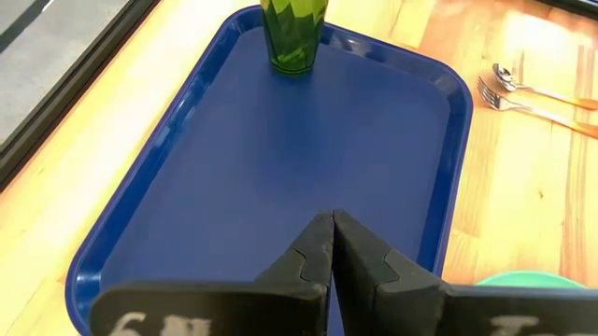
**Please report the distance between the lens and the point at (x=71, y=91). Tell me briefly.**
Roughly 14.5 in.

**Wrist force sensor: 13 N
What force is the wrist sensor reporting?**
The wrist sensor is reporting 13 N.

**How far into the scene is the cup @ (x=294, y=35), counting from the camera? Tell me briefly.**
Maybe 14.0 in.

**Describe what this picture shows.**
A dark gripper reaches over a blue tray with a green cup at its far edge, with a spoon, a fork and part of a round green item on the table to the right.

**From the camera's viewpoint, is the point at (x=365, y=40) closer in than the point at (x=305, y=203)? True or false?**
False.

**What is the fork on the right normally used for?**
Picking up food

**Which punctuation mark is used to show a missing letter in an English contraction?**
An apostrophe shows the missing letter in a contraction.

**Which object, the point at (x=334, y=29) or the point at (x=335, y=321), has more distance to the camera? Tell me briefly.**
The point at (x=334, y=29) is the farther one.

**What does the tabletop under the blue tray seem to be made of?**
Wood

